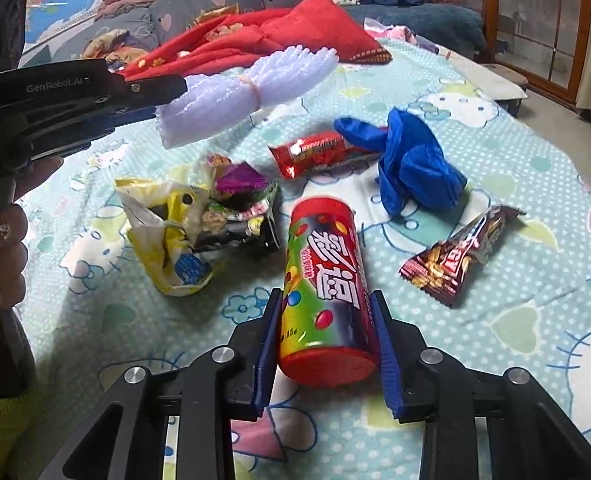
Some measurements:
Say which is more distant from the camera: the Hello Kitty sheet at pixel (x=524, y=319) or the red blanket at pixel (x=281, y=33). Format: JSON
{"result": "red blanket"}

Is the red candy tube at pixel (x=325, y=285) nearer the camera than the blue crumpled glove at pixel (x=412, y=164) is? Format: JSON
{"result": true}

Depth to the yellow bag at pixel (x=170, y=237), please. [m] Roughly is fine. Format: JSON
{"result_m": 0.16}

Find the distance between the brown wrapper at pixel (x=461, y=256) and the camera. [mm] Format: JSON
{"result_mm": 128}

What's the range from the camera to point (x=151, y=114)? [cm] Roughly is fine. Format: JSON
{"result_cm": 16}

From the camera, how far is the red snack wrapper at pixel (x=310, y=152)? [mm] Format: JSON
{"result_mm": 197}

